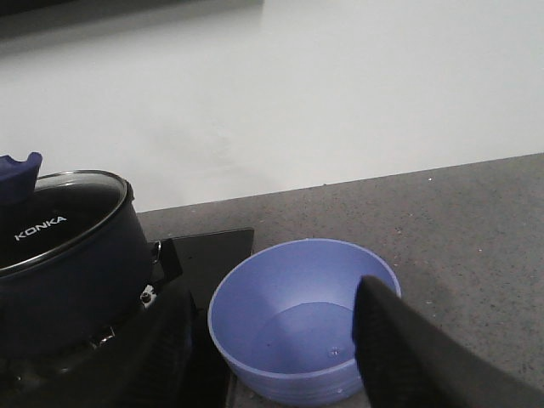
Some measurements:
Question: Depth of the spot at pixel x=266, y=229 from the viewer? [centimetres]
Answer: 56.1 cm.

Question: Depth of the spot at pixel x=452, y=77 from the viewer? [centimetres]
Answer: 56.1 cm.

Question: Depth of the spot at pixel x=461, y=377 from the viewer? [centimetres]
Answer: 6.8 cm.

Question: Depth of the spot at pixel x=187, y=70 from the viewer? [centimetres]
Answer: 56.7 cm.

